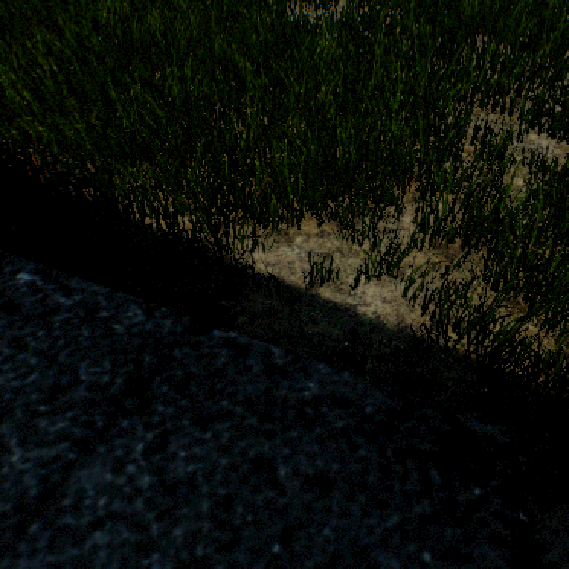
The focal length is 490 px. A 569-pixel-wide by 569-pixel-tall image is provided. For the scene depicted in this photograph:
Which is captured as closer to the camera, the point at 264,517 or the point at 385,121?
the point at 264,517

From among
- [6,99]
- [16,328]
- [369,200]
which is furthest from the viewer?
[6,99]

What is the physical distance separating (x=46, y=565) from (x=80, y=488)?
295 millimetres

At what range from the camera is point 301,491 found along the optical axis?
2.02 metres

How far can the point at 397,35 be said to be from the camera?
6.31m

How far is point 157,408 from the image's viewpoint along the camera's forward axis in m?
2.36

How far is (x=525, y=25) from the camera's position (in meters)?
6.64

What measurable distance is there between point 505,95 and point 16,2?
6585mm

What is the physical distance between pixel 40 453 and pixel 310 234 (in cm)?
271

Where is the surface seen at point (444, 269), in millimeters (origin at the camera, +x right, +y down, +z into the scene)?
(1347, -118, 3914)

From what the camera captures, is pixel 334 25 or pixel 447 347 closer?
pixel 447 347

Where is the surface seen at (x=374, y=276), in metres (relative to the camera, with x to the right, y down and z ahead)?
(0.73, -0.05, 3.76)

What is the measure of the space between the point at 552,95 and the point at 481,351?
4.49 m

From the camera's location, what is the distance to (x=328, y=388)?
7.80 ft

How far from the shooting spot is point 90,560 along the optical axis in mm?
1900

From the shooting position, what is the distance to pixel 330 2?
851 cm

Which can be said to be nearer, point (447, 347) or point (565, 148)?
point (447, 347)

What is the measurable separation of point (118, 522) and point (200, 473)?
35 cm

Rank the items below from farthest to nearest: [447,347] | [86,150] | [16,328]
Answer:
1. [86,150]
2. [447,347]
3. [16,328]

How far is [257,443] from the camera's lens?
7.20ft

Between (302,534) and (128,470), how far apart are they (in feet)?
2.63

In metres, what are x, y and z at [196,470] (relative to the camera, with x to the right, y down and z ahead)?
(-0.37, 0.81, 2.13)

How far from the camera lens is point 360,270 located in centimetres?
359
